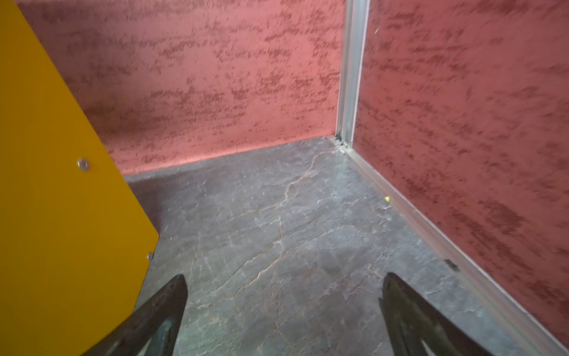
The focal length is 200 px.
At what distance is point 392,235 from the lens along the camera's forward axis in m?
0.261

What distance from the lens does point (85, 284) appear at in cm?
16.8

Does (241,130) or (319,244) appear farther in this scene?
(241,130)

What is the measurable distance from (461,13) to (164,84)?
45.5 cm

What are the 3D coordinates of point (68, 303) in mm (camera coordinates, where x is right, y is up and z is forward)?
(-161, -93, 152)

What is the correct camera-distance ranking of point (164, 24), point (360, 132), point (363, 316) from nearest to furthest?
point (363, 316), point (164, 24), point (360, 132)

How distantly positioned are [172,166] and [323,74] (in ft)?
1.281

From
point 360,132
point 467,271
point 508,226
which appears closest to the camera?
point 508,226

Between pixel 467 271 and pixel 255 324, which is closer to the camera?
pixel 255 324

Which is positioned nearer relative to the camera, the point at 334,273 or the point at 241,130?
the point at 334,273

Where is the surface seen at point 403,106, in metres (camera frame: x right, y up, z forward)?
(0.204, 0.104, 0.333)

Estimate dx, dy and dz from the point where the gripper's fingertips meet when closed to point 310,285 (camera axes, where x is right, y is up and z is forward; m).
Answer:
(0.034, -0.066, 0.128)

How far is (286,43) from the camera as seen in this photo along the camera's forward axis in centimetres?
39.8

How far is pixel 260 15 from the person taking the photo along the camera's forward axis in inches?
14.38

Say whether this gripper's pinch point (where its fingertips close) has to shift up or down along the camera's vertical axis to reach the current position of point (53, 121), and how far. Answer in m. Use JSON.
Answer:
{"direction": "up", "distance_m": 0.088}

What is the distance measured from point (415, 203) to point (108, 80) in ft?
1.902

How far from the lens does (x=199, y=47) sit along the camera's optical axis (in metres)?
0.365

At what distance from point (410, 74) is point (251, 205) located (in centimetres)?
31.4

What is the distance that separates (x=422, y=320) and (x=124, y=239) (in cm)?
27.2

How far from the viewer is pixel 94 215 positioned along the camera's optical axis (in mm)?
183

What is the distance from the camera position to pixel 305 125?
0.499m

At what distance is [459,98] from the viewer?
249mm

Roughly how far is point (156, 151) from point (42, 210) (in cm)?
32.6

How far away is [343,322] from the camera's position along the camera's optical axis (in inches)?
7.62

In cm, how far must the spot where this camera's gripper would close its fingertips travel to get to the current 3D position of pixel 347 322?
14.5

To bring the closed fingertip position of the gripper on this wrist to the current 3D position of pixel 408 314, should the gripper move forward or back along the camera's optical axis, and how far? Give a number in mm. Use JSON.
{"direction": "back", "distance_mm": 22}

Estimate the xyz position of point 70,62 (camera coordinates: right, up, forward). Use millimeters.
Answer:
(-351, 173, 333)
